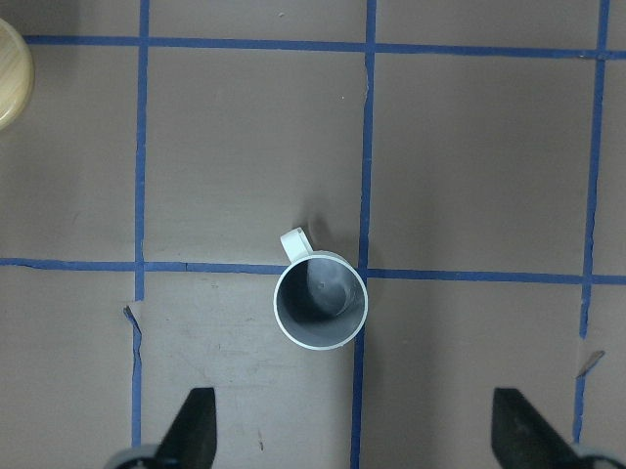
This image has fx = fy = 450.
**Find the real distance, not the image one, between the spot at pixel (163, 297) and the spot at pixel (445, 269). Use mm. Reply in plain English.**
302 mm

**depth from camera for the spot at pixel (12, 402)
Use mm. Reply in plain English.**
Depth: 492 mm.

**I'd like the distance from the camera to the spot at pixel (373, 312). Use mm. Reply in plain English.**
I'd say 485 mm.

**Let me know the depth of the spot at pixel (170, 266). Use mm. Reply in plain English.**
The camera is 485 mm from the spot at pixel (170, 266).

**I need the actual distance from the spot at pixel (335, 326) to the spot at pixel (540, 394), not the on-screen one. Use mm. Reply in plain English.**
240 mm or so.

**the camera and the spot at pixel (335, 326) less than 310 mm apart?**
no

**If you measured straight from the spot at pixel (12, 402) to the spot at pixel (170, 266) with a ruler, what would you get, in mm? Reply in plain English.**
roughly 231 mm

